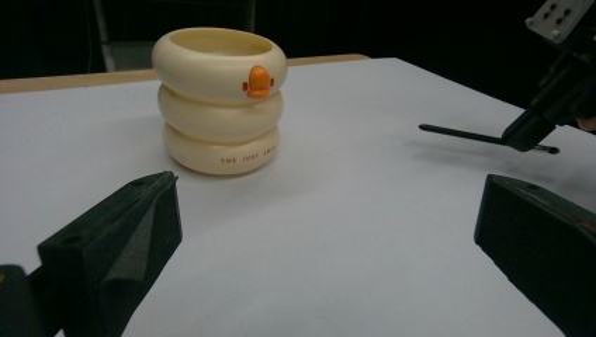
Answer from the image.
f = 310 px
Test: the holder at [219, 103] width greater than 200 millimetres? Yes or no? No.
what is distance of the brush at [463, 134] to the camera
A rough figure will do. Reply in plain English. The brush at [463, 134] sits about 336 millimetres away.
